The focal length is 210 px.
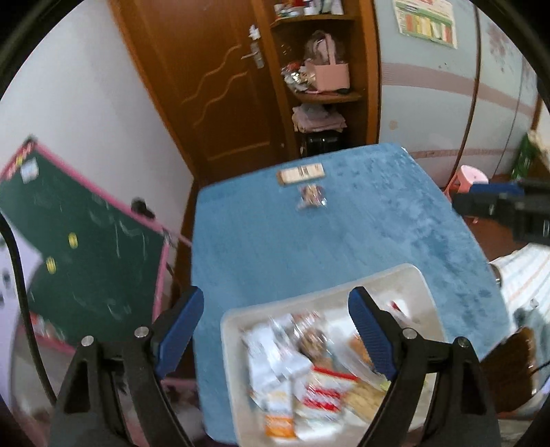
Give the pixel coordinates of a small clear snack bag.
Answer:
(311,195)

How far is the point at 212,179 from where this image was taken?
1.80 meters

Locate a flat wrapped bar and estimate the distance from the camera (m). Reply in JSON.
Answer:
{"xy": [300, 173], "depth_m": 0.552}

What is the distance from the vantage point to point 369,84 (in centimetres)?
66.6

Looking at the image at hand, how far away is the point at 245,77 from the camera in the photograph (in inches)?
44.33

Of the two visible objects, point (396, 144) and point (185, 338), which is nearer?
point (185, 338)

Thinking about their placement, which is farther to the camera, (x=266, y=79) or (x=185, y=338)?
(x=266, y=79)

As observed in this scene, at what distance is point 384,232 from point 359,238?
6.1 centimetres

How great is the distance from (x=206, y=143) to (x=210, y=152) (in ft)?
0.30

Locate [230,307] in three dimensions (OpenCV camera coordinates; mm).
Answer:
(-83, 145, 390)

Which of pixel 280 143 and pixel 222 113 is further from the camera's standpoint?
pixel 280 143

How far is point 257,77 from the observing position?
44.90 inches

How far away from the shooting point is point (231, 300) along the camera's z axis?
40.0cm

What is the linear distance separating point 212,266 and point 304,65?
1.23m

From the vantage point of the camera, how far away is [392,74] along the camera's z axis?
2.047 feet

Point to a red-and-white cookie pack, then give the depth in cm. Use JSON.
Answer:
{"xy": [325, 392], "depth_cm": 22.7}

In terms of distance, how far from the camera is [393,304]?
0.30m

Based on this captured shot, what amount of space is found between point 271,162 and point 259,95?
0.61m

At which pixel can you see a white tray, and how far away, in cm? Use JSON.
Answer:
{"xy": [409, 278], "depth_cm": 29.4}

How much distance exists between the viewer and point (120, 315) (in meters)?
0.45

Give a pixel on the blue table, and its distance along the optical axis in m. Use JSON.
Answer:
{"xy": [267, 247], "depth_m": 0.453}

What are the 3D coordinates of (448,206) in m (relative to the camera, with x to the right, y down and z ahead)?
(0.450, -0.070, 0.400)
